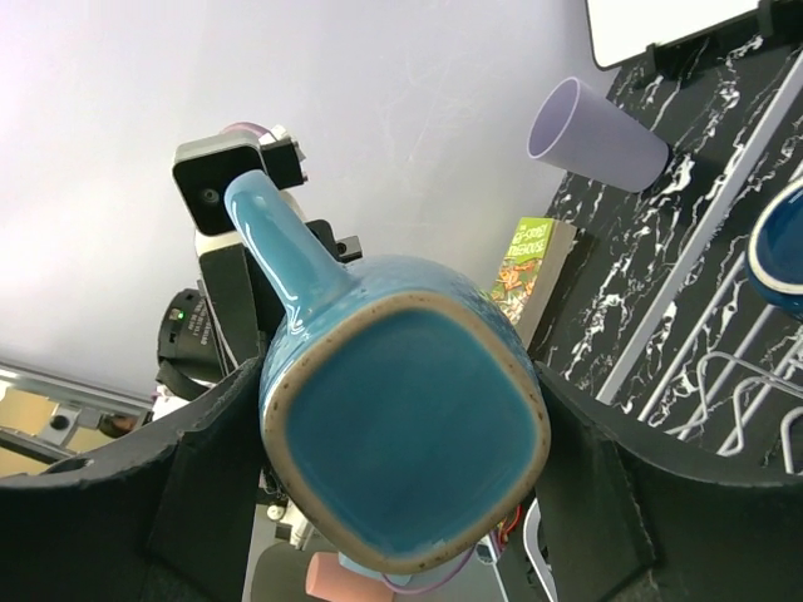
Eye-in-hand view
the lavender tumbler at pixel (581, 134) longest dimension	14.2 centimeters
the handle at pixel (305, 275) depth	10.9 centimeters
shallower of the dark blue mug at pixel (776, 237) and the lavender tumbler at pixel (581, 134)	the dark blue mug
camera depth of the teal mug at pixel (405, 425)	9.7 centimeters
